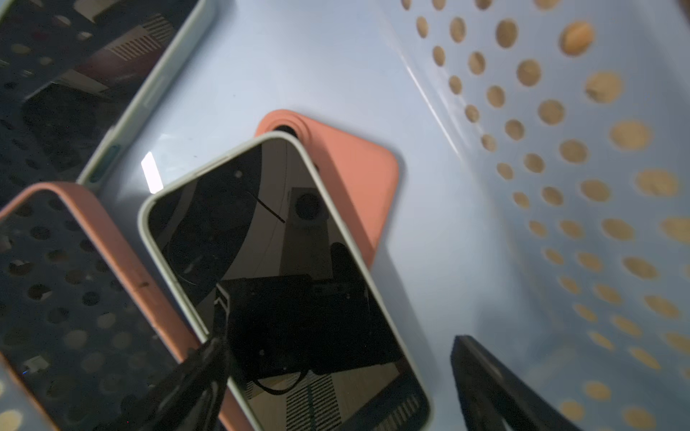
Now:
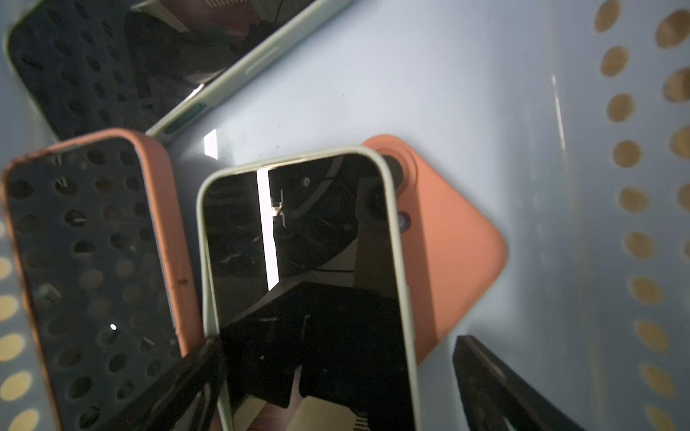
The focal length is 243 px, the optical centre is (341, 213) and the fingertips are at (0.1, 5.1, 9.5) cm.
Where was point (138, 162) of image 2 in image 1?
[71, 215]
